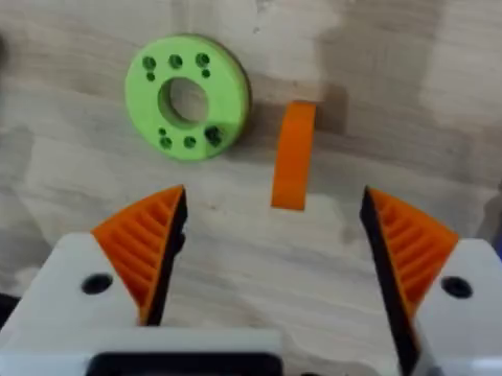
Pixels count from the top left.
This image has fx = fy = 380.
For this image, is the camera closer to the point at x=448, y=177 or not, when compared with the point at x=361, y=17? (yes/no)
no
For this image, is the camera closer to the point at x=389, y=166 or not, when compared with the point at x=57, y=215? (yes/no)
yes
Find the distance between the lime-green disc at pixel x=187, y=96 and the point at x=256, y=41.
They're about 66 mm apart.
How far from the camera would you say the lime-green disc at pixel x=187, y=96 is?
About 289 mm from the camera.
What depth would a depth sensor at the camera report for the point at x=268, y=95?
Approximately 279 mm.
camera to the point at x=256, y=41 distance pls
Somewhere near 263 mm.
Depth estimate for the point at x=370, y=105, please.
Somewhere near 269 mm.
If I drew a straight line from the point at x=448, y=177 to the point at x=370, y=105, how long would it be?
Best guess: 82 mm.
